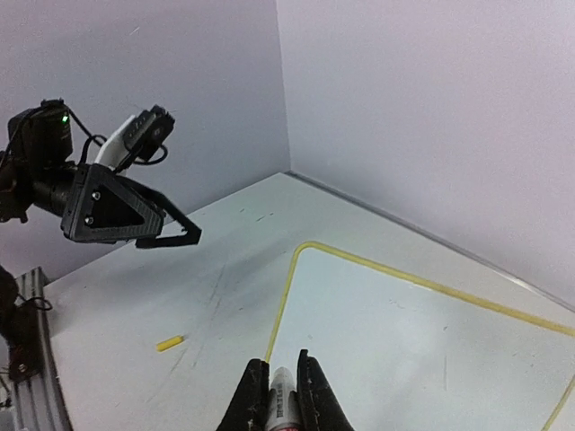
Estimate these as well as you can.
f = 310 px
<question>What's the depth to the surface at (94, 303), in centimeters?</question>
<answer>50.6 centimeters</answer>
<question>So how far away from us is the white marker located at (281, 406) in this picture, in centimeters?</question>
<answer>7.1 centimeters</answer>
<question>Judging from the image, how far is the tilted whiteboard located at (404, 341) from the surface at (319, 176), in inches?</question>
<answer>25.7 inches</answer>
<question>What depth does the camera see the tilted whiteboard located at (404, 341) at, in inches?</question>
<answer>9.6 inches</answer>
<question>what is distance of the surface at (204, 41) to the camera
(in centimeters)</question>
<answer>62.1 centimeters</answer>
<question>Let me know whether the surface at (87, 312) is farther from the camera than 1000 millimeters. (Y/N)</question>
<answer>N</answer>
